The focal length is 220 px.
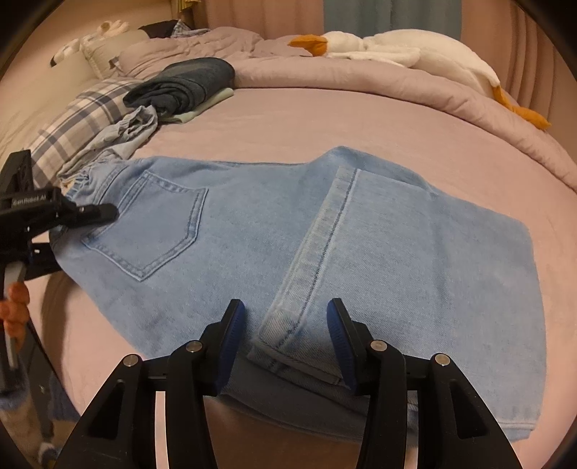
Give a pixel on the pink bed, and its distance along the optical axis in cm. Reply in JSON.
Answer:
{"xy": [325, 119], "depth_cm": 28.4}

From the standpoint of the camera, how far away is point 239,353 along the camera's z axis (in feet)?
0.338

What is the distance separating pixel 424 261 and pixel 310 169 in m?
0.113

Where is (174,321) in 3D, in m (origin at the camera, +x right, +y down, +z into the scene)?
(-0.068, 0.045, 0.112)

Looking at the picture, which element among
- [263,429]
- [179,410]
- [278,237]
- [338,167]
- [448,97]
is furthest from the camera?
[448,97]

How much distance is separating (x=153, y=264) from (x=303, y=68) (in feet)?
1.661

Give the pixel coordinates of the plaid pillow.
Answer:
(69, 130)

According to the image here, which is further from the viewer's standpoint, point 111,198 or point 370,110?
point 370,110

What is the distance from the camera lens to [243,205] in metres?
0.162

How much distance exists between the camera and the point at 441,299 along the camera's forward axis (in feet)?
0.346

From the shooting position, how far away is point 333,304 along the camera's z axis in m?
0.102

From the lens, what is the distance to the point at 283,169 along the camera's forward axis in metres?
0.180

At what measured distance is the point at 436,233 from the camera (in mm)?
131

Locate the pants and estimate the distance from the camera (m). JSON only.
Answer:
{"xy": [289, 231], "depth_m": 0.144}

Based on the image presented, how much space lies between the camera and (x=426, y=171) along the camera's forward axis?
19.9 centimetres

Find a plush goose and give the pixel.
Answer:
(397,47)

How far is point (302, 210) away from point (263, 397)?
0.120 meters

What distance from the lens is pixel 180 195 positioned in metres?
0.173

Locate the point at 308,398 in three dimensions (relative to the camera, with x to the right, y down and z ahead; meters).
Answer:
(0.009, 0.074, 0.088)

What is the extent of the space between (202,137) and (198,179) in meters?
0.149

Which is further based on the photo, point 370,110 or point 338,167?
point 370,110
